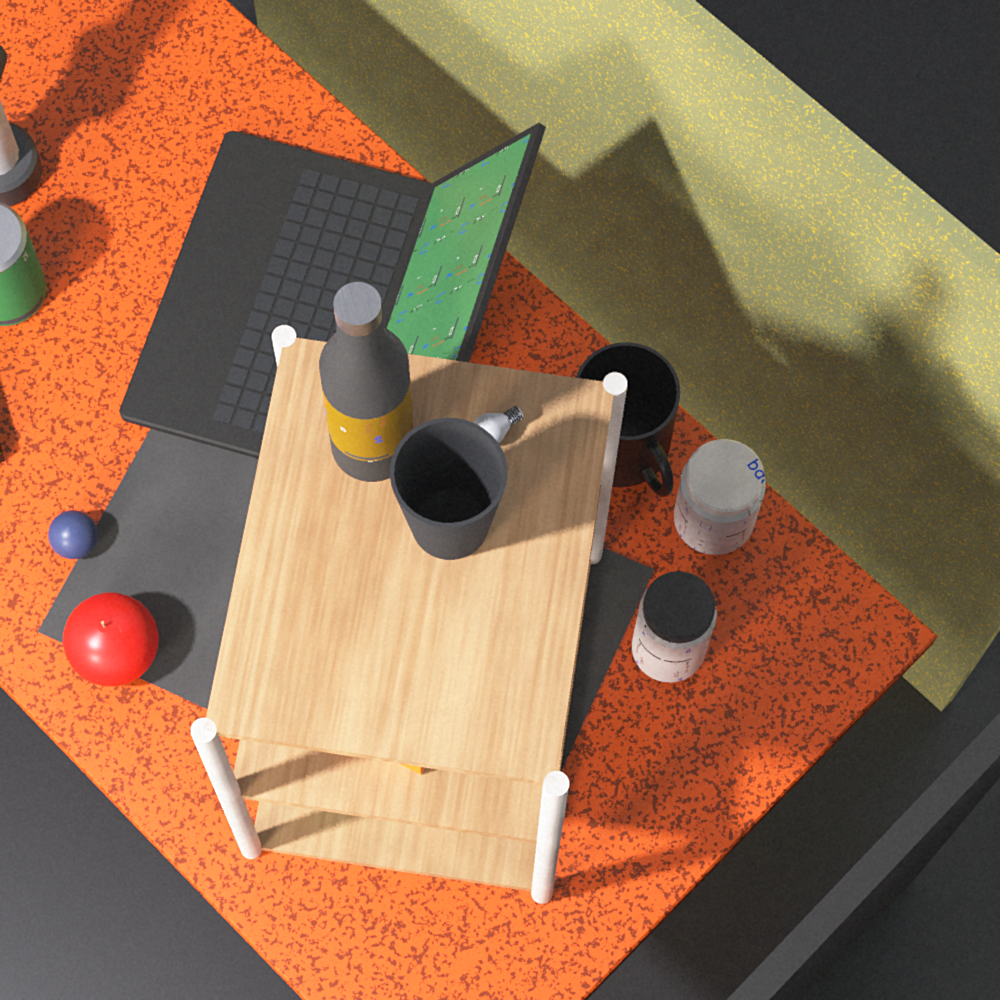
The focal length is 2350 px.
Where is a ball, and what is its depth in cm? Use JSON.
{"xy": [72, 534], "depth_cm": 201.7}
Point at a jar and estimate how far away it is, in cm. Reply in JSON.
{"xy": [719, 497], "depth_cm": 196.6}
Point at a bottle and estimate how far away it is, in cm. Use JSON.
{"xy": [364, 386], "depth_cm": 154.0}
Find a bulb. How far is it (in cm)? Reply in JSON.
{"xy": [499, 422], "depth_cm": 167.7}
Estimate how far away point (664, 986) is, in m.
2.579
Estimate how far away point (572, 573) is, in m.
1.660
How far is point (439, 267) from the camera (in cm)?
206.7
